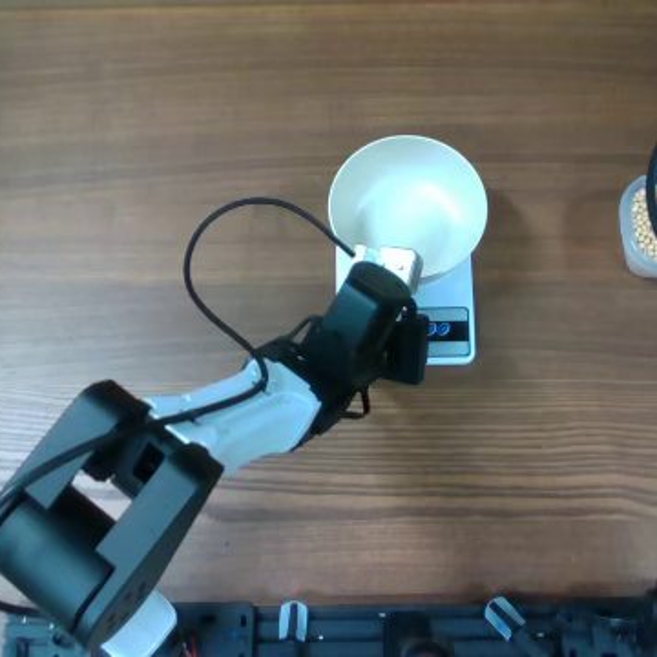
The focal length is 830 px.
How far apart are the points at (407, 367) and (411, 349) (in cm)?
1.9
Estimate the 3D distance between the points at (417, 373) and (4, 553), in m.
0.439
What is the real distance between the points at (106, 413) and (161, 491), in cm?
5.5
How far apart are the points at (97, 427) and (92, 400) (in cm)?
1.6
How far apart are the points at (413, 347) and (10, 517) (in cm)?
42.9
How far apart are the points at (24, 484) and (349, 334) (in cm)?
30.0
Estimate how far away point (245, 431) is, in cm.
54.1
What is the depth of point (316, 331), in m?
0.704
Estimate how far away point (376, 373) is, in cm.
77.6
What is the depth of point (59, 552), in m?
0.453
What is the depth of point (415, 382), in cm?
81.2
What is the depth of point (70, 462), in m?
0.463
